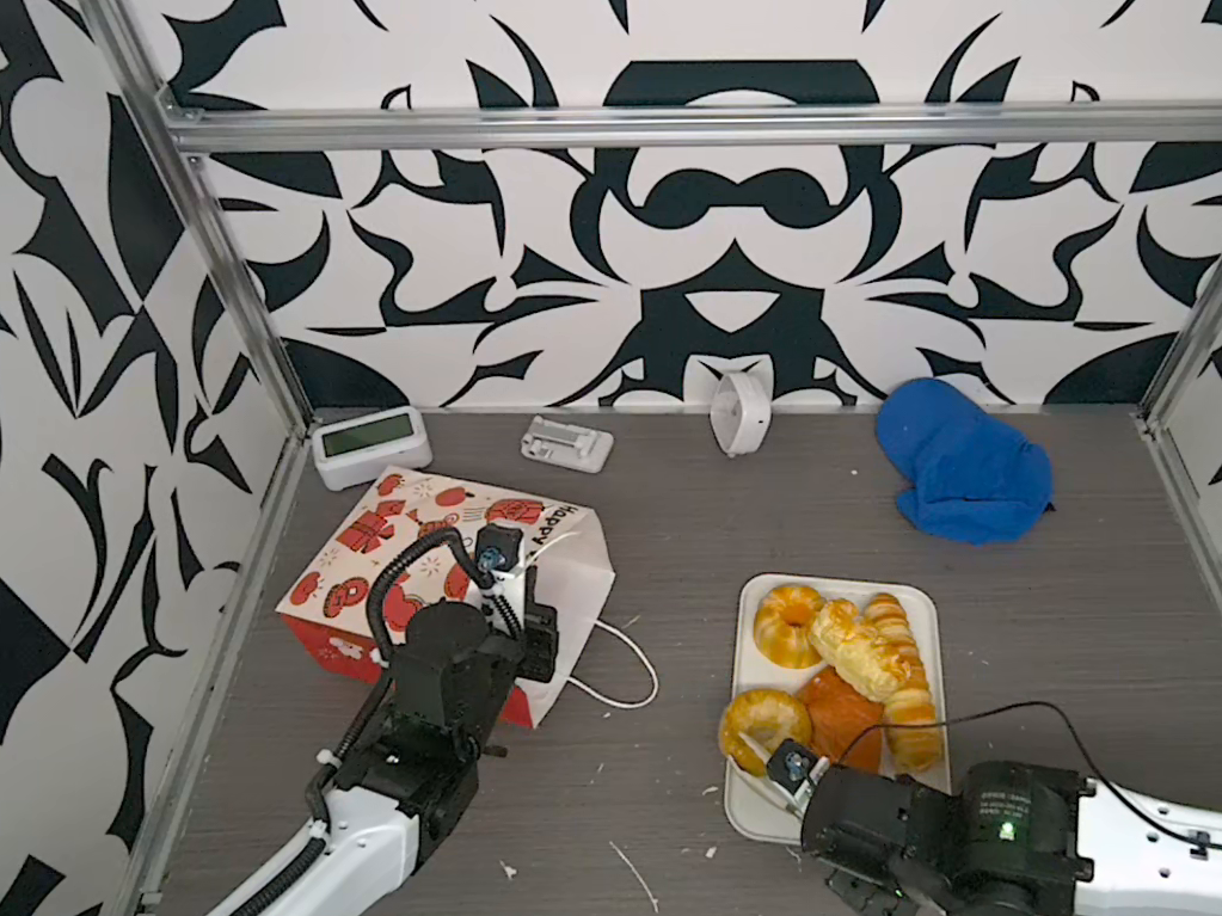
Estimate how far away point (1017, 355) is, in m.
1.214
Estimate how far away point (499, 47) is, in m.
0.895
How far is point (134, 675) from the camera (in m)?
0.915
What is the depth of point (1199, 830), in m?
0.476
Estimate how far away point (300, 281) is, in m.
1.127
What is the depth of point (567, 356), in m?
1.204
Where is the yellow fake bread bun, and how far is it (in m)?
(788, 620), 0.979 m
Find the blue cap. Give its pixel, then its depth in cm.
(975, 478), 114.1 cm
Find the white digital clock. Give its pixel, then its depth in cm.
(355, 450), 112.2 cm
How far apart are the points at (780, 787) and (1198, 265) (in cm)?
87.3
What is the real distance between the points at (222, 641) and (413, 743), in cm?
55.7
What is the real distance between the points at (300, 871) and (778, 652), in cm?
55.0
